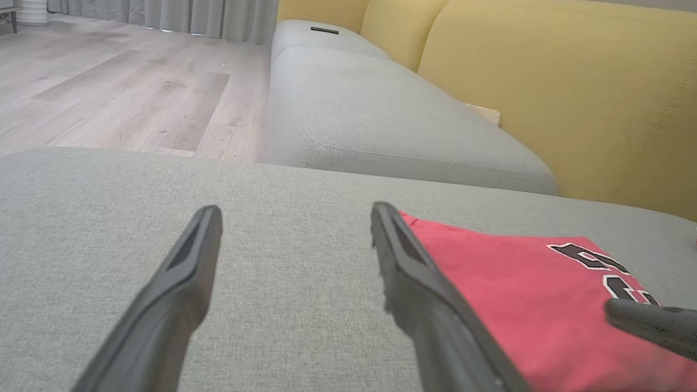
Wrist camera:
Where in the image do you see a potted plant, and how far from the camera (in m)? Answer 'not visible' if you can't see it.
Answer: not visible
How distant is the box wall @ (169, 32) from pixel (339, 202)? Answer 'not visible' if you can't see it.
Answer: not visible
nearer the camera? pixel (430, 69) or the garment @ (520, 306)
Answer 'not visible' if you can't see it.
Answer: The garment @ (520, 306)
